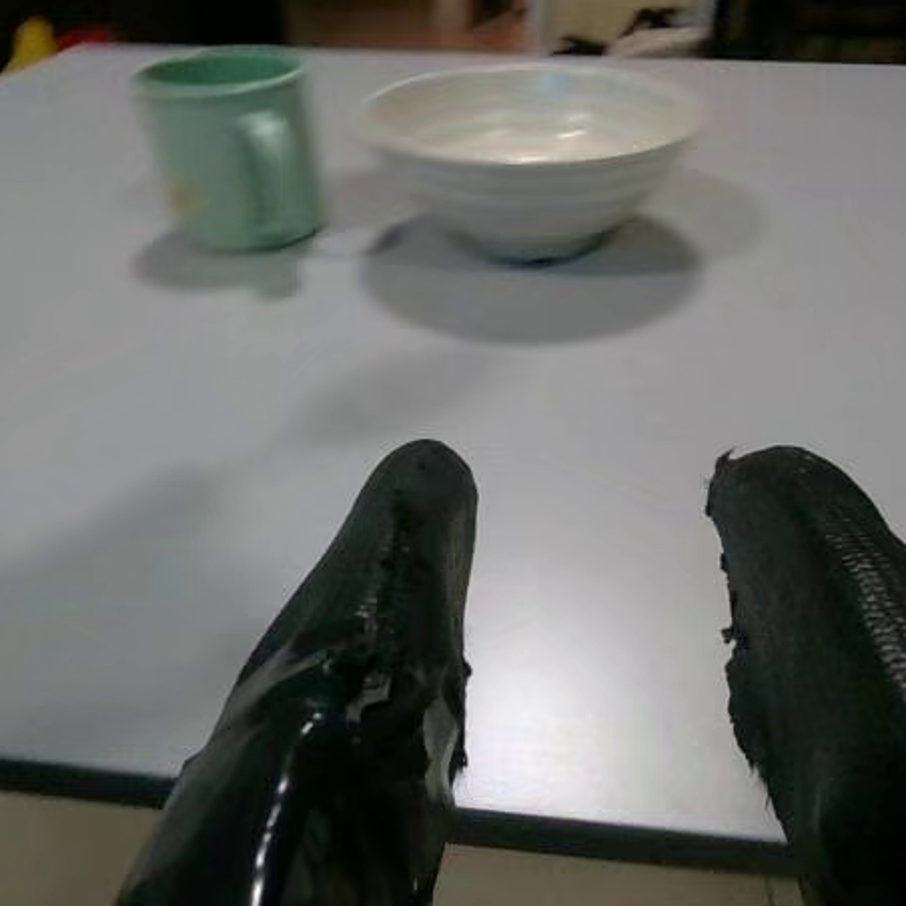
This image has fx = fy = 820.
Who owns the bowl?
Can't tell from the photo
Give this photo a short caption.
Gripper facing a mug and a bowl
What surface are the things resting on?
A pale tabletop with a dark edge
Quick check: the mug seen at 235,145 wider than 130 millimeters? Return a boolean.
false
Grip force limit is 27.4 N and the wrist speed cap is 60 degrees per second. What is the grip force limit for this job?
The grip force limit is 27.4 N.
